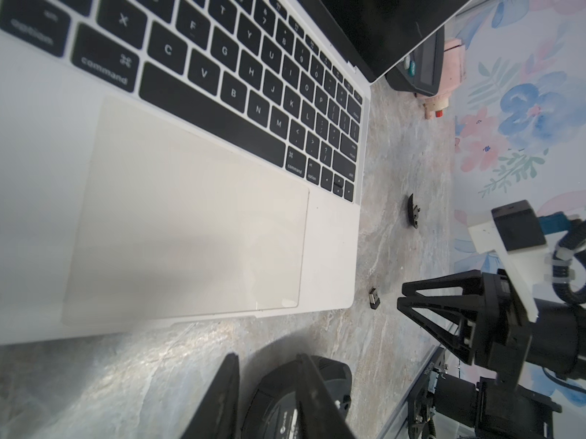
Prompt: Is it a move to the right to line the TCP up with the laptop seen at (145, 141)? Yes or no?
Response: No

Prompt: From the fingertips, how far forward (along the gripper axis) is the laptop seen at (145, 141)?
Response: Approximately 5 cm

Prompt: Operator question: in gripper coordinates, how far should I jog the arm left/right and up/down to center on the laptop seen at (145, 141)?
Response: 6 cm to the left and 7 cm up

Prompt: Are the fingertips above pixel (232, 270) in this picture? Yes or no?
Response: No

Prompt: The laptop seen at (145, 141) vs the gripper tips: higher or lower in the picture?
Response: Higher

